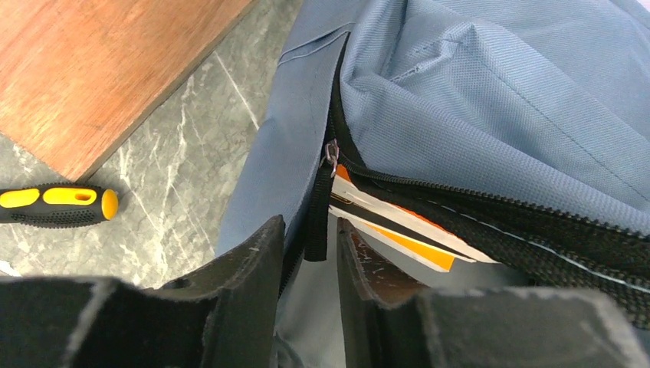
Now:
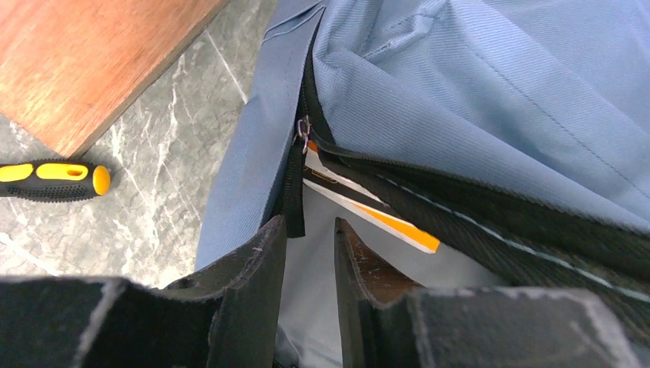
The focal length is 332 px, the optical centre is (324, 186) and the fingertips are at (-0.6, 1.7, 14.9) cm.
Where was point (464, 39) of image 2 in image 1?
[487, 63]
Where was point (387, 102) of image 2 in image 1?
[421, 127]
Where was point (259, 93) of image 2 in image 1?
[275, 115]
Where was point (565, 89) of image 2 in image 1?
[583, 110]
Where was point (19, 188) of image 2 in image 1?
[24, 214]
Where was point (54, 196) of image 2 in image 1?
[61, 222]
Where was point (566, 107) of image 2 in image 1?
[585, 128]
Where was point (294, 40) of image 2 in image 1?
[316, 63]
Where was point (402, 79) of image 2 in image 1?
[431, 102]
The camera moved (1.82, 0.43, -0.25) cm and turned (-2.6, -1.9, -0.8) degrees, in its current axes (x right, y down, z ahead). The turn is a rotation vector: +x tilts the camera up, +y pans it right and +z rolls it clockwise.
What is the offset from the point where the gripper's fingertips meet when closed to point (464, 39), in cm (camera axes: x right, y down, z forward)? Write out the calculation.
Same point in image 1: (487, 63)
Lens distortion: small
Corrected for the turn = (487, 63) rotated by (2.6, 1.9, 0.8) degrees = (506, 46)
Disparity in x = 506 - 464 = 42 px
Pixels from centre = 506 - 324 = 182 px
Depth = (focal length * move right - pixels from centre * move ahead) / disparity = (332 * 1.82 - 182 * (-0.25)) / 42 = (604.24 - (-45.5)) / 42 = 649.74 / 42 = 15.5 cm
Right of the camera = (x - centre x) * depth / focal length = (464 - 324) * 15.5 / 332 = 6.5 cm
Down from the camera = (y - centre y) * depth / focal length = (39 - 186) * 15.5 / 332 = -6.9 cm
From the fingertips = (right, down, depth) - fingertips = (6.5, -6.9, 15.5) - (-0.6, 1.7, 14.9) = (7.1, -8.6, 0.6) cm
If I closed now, would that point be between the fingertips? no
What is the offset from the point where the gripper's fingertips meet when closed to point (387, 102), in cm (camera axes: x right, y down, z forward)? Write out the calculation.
Same point in image 1: (421, 127)
Lens distortion: small
Corrected for the turn = (421, 127) rotated by (2.6, 1.9, 0.8) degrees = (435, 112)
Disparity in x = 435 - 387 = 48 px
Pixels from centre = 435 - 324 = 111 px
Depth = (focal length * move right - pixels from centre * move ahead) / disparity = (332 * 1.82 - 111 * (-0.25)) / 48 = (604.24 - (-27.75)) / 48 = 631.99 / 48 = 13.2 cm
Right of the camera = (x - centre x) * depth / focal length = (387 - 324) * 13.2 / 332 = 2.5 cm
Down from the camera = (y - centre y) * depth / focal length = (102 - 186) * 13.2 / 332 = -3.3 cm
From the fingertips = (right, down, depth) - fingertips = (2.5, -3.3, 13.2) - (-0.6, 1.7, 14.9) = (3.1, -5.0, -1.7) cm
If I closed now, would that point be between the fingertips? no
